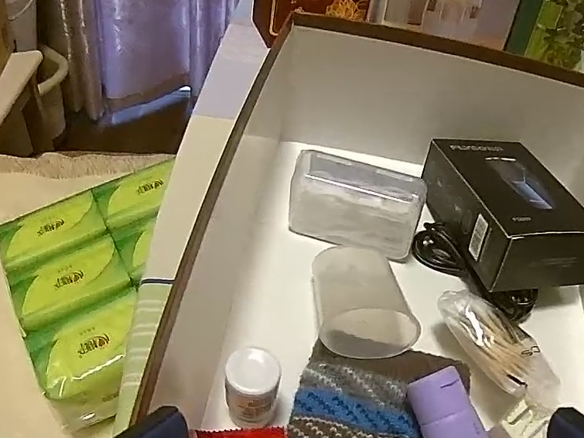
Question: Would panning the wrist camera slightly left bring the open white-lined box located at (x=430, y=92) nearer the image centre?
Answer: no

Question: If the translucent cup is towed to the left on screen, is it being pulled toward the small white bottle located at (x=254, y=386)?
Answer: yes

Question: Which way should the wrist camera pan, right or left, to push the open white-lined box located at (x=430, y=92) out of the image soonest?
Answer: left

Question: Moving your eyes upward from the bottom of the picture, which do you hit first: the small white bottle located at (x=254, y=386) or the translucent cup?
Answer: the small white bottle

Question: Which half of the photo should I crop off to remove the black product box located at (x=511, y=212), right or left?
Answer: right

